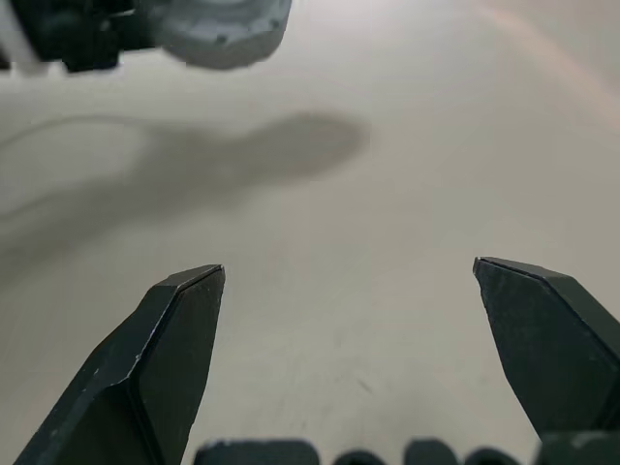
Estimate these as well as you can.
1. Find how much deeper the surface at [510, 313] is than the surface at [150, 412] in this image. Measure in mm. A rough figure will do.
25 millimetres.
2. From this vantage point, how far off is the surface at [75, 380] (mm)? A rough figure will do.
59 millimetres.
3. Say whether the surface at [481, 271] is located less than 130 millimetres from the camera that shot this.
Yes.
